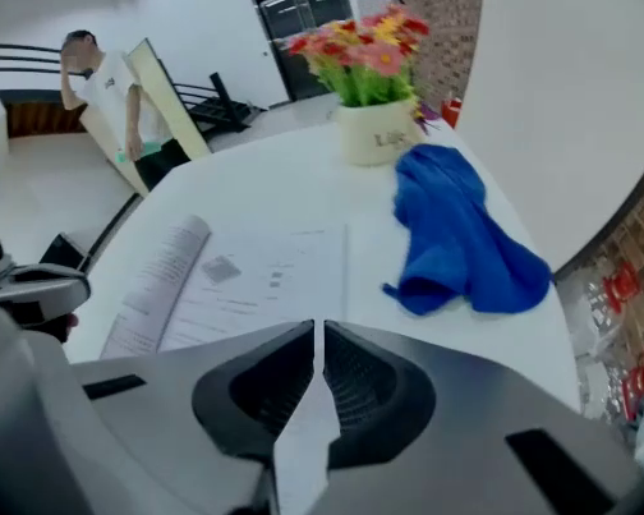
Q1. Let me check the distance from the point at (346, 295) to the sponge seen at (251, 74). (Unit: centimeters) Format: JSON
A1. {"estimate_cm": null}

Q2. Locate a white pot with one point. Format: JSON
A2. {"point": [377, 138]}

